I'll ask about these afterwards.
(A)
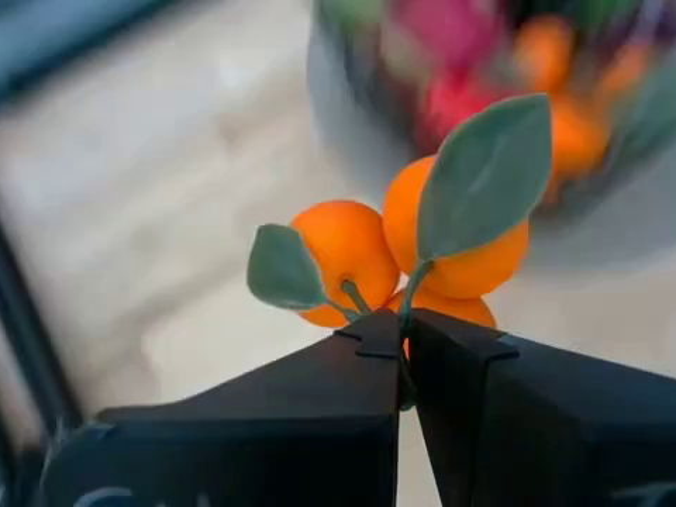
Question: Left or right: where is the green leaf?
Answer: Right

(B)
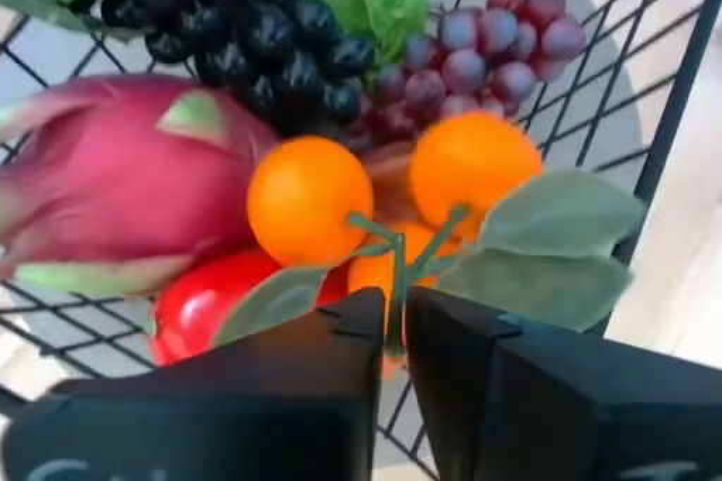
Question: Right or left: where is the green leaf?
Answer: Right

